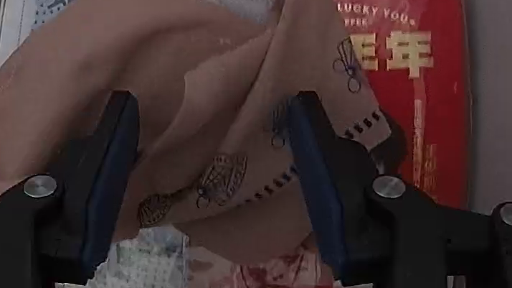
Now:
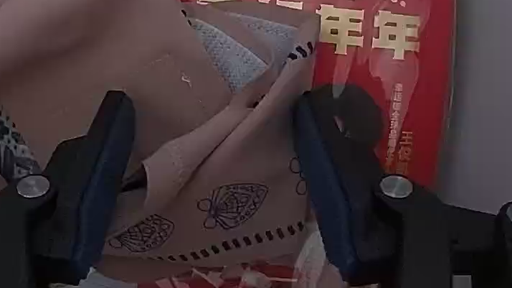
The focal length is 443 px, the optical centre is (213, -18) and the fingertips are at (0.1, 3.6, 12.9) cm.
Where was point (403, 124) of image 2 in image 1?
[425, 139]
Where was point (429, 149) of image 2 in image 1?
[455, 164]
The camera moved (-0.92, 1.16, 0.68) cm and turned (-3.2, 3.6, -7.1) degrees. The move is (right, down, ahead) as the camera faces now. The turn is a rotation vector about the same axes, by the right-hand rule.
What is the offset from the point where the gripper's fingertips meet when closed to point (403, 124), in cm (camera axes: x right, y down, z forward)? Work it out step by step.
Match in image 1: (425, 139)
Lens distortion: too large to triangulate
Depth: about 13.4 cm
Right of the camera: about 6.4 cm
Down from the camera: about 4.8 cm
Offset = (right, down, depth) - fingertips = (6.4, 4.8, 13.4) - (0.1, 3.6, 12.9) = (6.3, 1.2, 0.5) cm
If I closed now, would that point be between the fingertips? no
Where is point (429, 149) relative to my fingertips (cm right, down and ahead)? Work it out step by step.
Match in image 1: (455, 164)
Lens distortion: too large to triangulate
Depth: about 13.1 cm
Right of the camera: about 7.4 cm
Down from the camera: about 5.7 cm
Offset = (right, down, depth) - fingertips = (7.4, 5.7, 13.1) - (0.1, 3.6, 12.9) = (7.3, 2.1, 0.2) cm
If I closed now, would that point be between the fingertips? no
